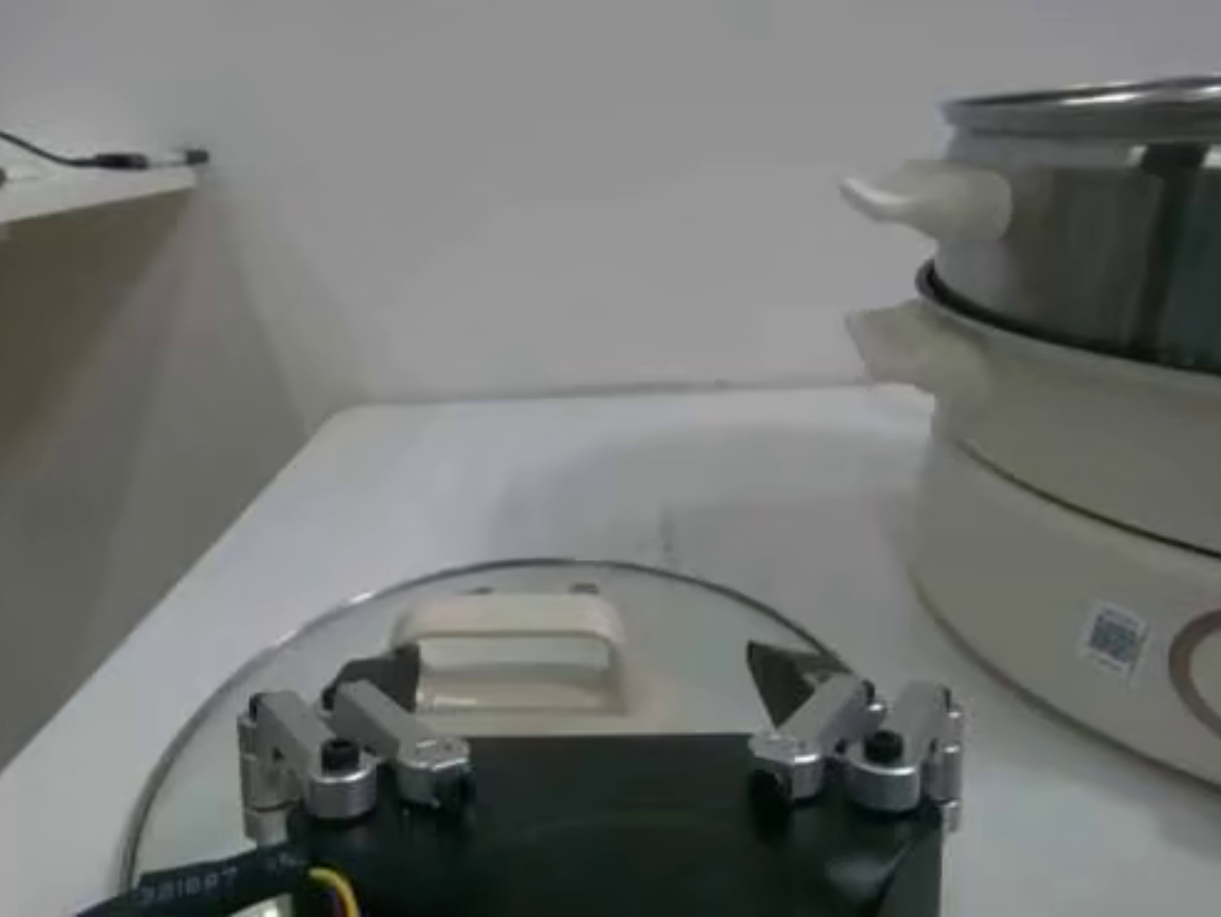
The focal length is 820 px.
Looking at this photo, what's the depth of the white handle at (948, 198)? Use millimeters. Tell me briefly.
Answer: Measured from the camera, the white handle at (948, 198) is 290 mm away.
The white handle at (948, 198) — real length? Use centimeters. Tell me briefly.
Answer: The length of the white handle at (948, 198) is about 6.6 cm.
